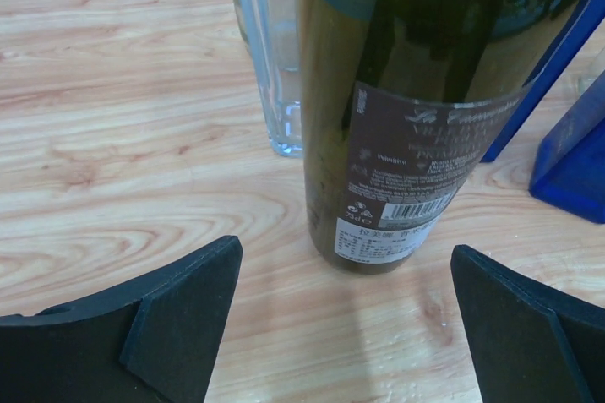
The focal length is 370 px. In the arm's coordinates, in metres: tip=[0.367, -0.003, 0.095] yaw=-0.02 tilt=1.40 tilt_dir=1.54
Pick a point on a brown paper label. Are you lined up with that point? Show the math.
Brown paper label: at (389, 124)
Going straight down, the gripper lands at: (340, 303)
Error right in the image: about 0.009 m
Error up in the image: about 0.009 m
Image right, in the arm's axes = (cos(yaw), sin(yaw)) = (cos(-0.02), sin(-0.02)) = (1.000, -0.020)
Image up, in the arm's axes = (-sin(yaw), cos(yaw)) = (0.020, 1.000)
Move = error right * image right + error up * image up = 0.009 * (1.000, -0.020) + 0.009 * (0.020, 1.000) = (0.009, 0.009) m
Target = tip + move = (0.367, -0.003) + (0.009, 0.009) = (0.376, 0.006) m
Distance to move = sqrt(0.009^2 + 0.009^2) = 0.013 m
Lined up (within 0.02 m)? 0.013 < 0.02, so yes
